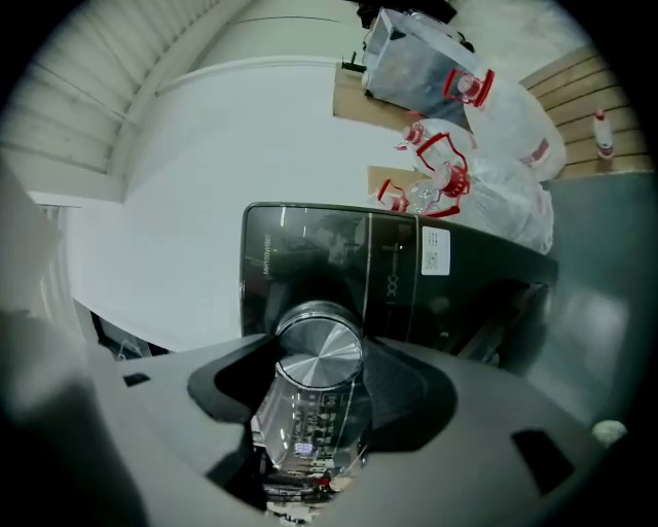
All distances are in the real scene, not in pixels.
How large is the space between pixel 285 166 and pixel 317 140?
0.251 metres

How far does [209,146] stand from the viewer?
712 mm

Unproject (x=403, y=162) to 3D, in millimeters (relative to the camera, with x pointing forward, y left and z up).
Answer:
(830, -521, 643)

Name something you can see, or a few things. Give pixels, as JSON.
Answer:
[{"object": "silver dial", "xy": [321, 352]}]

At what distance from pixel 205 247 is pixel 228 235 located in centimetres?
17.8

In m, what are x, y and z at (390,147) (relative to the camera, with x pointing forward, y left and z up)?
(0.815, -0.434, 0.732)

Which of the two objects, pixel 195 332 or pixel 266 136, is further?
pixel 195 332

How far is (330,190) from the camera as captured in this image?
32.57 inches

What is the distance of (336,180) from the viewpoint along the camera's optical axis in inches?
32.39

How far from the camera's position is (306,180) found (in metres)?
0.808

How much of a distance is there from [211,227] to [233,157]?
1.434 feet

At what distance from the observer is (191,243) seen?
2.576ft

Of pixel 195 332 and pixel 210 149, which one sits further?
pixel 195 332

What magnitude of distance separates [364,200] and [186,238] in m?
1.105

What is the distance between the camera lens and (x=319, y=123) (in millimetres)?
763

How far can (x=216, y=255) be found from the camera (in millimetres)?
814

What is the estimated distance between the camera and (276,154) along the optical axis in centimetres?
77.0
